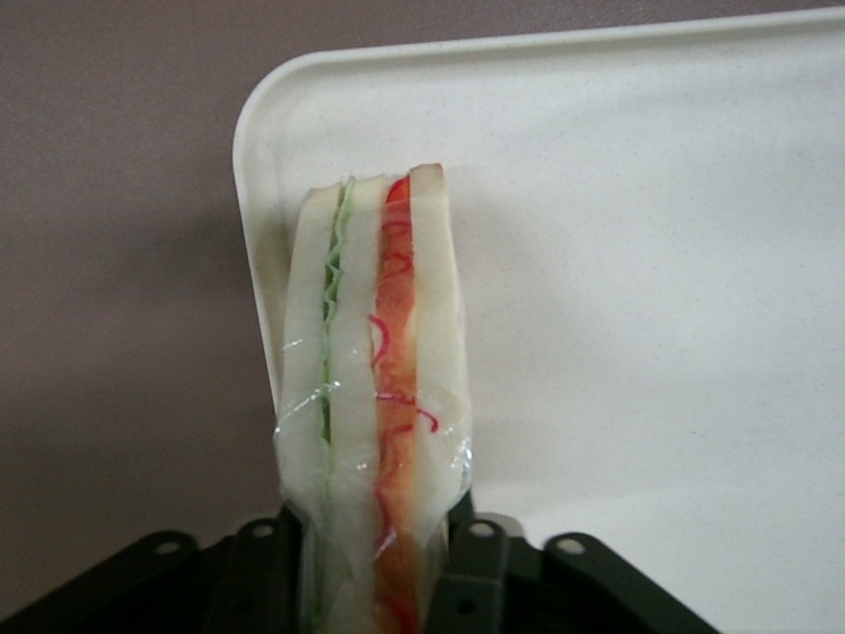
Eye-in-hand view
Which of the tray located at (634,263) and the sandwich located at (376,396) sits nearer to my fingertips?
the sandwich
